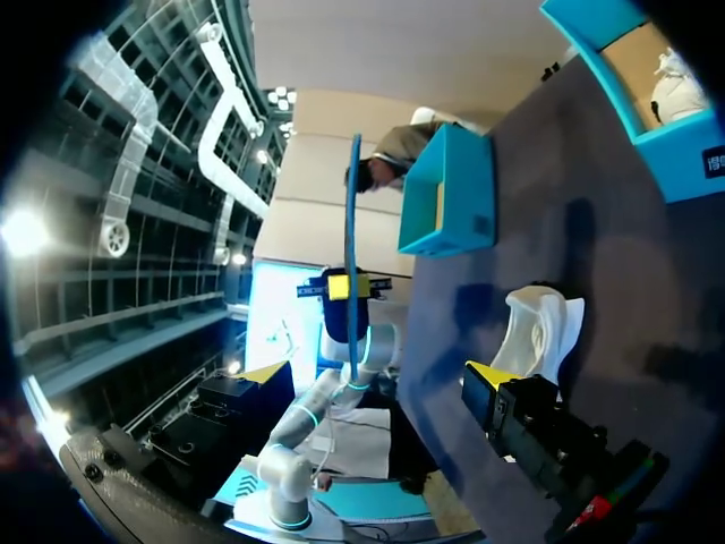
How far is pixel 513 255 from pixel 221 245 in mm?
6063

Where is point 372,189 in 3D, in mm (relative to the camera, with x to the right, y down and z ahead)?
(-39, -524, 1340)

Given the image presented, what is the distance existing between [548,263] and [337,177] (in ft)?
7.508

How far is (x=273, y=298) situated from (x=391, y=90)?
5.917 feet

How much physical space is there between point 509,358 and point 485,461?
284 millimetres

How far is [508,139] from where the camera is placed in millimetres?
442

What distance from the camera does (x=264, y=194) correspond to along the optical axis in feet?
18.575

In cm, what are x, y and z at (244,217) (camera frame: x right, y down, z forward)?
(-373.4, -171.2, 572.2)

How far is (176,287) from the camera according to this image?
3.943 meters

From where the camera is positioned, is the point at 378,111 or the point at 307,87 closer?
the point at 307,87

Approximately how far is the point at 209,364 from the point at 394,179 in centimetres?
649.1

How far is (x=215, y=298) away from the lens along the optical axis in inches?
212.65

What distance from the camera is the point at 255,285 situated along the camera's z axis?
181.5 centimetres

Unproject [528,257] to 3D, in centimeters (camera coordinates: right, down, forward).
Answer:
(28.4, -4.0, 38.8)

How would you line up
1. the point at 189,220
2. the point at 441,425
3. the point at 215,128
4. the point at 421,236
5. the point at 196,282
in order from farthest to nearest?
the point at 196,282 → the point at 189,220 → the point at 215,128 → the point at 421,236 → the point at 441,425

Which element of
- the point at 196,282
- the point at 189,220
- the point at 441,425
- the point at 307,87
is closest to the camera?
the point at 441,425

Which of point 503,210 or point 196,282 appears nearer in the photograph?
point 503,210

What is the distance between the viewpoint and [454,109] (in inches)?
51.50

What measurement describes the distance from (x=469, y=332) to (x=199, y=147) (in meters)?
4.728

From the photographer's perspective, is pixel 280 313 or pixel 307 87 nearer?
pixel 307 87

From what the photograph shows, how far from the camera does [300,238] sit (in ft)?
6.795

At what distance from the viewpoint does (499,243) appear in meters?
0.487

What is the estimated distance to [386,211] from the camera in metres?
2.365
